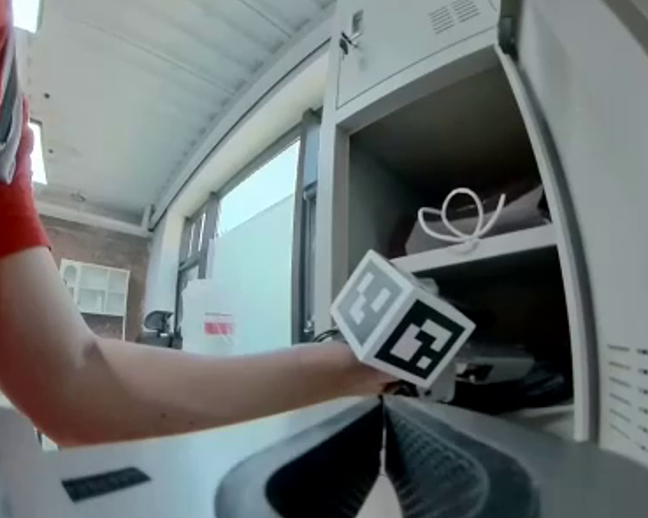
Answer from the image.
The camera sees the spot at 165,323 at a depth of 221 cm.
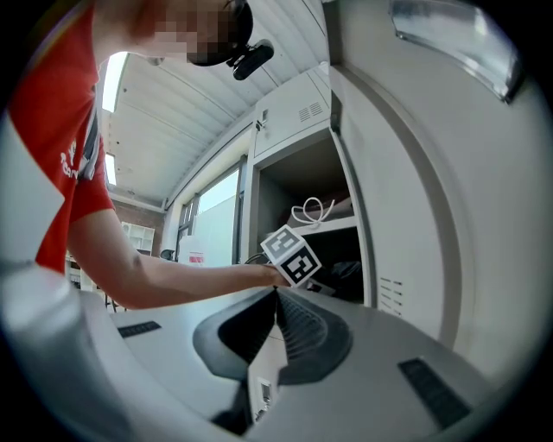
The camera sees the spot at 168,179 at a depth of 243 cm.
